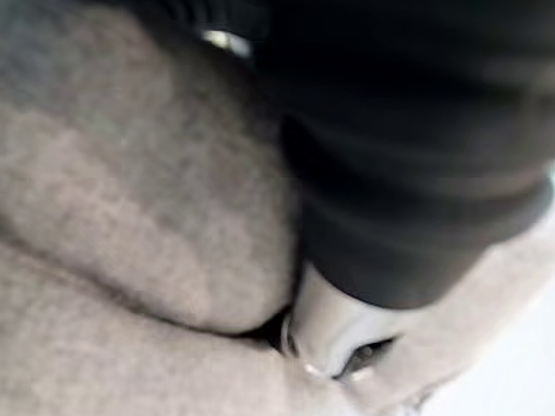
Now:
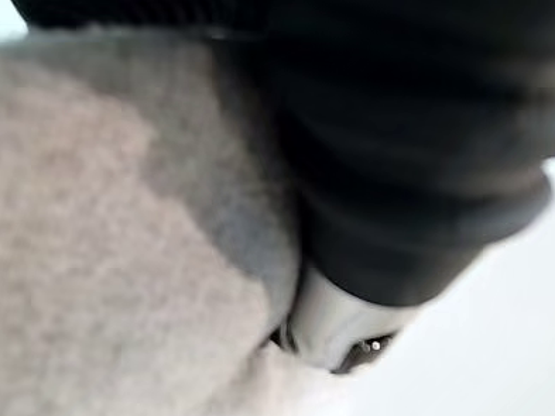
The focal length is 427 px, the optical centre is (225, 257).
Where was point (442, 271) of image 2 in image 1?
on the gripper
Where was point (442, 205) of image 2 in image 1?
on the gripper
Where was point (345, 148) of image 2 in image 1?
on the gripper
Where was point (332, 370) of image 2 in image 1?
on the gripper
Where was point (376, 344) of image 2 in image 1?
on the gripper
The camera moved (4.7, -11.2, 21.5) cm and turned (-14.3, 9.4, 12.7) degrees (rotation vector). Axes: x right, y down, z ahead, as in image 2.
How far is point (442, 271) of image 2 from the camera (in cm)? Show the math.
Same point in image 1: it moves with the camera, so can't triangulate
Depth by eye ≈ 7.1 cm
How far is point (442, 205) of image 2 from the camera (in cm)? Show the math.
Same point in image 1: it moves with the camera, so can't triangulate
Depth by eye ≈ 6.2 cm
